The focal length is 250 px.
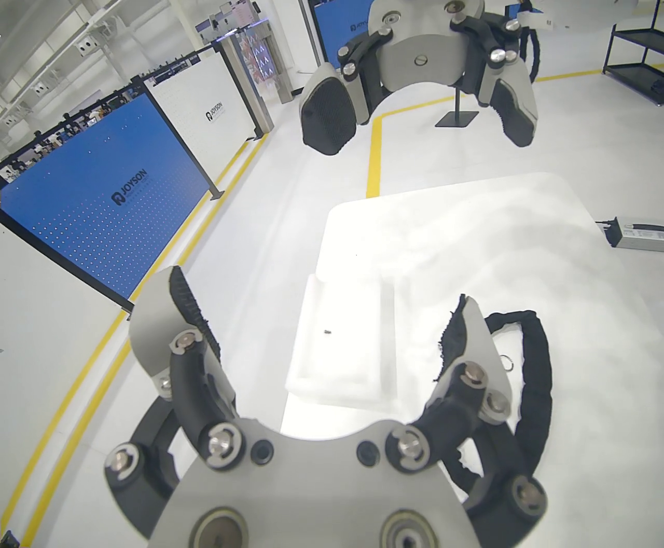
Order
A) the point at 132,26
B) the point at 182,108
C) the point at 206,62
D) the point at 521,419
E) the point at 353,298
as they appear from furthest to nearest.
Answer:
the point at 132,26, the point at 206,62, the point at 182,108, the point at 353,298, the point at 521,419

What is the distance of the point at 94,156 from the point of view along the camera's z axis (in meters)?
1.620

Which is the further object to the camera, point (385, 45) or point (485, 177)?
point (485, 177)

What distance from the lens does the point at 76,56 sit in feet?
12.257

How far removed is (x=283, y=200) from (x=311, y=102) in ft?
7.001

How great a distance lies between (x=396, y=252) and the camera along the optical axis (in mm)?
582

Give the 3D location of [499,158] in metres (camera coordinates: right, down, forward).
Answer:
(1.239, -0.817, 1.622)

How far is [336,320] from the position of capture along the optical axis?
19.75 inches

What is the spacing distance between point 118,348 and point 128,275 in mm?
547

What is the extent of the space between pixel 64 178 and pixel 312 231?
163.7 centimetres

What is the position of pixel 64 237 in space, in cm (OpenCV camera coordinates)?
(-160.0, -26.0, 146.5)

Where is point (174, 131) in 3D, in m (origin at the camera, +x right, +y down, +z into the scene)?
(-1.322, -1.362, 2.215)

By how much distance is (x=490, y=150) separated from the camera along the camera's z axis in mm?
1699

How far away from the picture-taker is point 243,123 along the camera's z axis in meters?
3.235

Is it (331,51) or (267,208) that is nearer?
(267,208)

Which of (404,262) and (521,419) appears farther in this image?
(404,262)

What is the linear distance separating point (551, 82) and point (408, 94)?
136.5 centimetres

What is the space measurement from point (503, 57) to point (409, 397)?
0.410m

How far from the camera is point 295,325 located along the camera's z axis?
4.329ft

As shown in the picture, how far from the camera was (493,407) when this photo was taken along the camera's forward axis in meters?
0.074

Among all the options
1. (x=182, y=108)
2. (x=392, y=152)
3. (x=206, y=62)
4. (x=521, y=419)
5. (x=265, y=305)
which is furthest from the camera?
(x=206, y=62)

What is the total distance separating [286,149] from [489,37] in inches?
125.65

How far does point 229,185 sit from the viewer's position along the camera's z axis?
2820 millimetres
